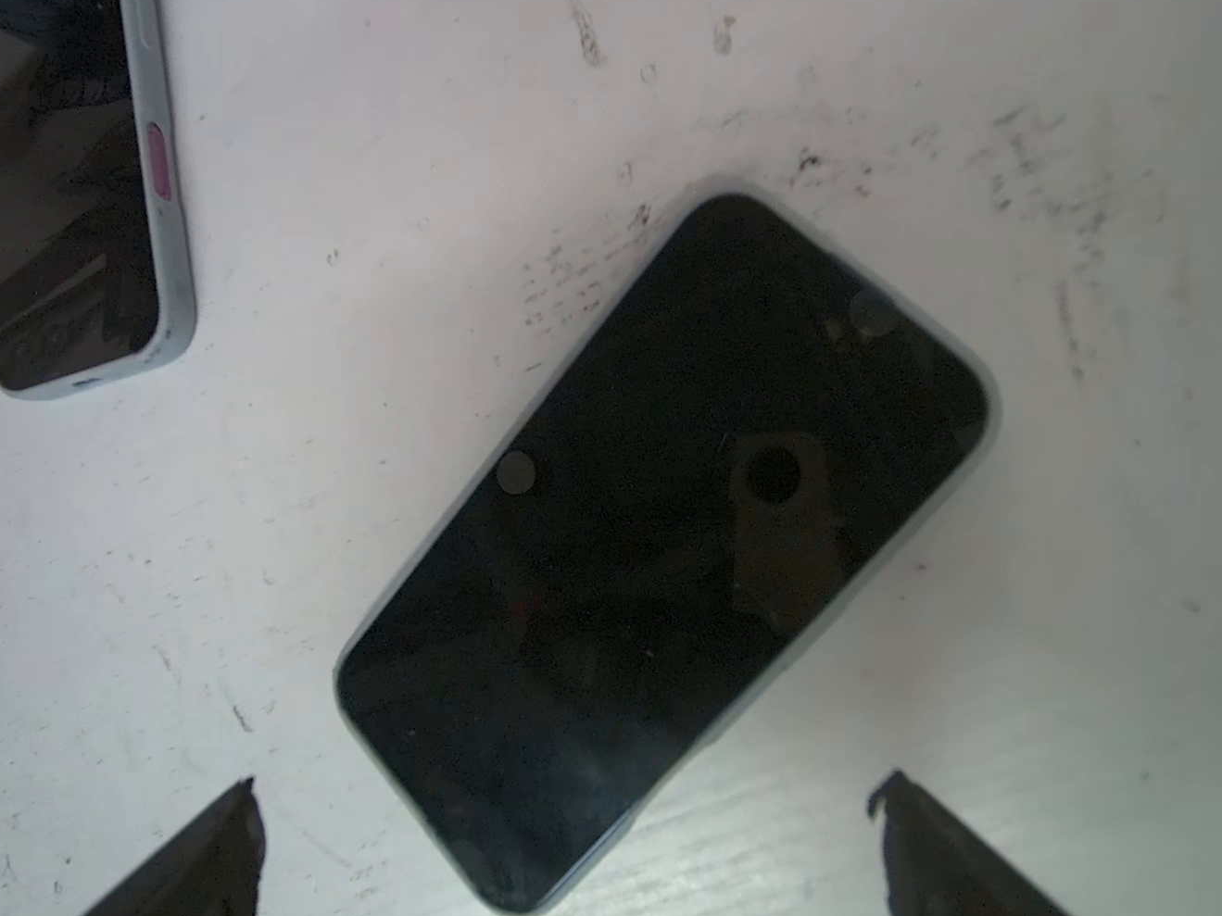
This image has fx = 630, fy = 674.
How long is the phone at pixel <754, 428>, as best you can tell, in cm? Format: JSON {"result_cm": 15}
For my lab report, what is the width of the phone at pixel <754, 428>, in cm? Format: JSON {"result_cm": 7}
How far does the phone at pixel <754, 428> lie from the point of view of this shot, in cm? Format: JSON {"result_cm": 13}
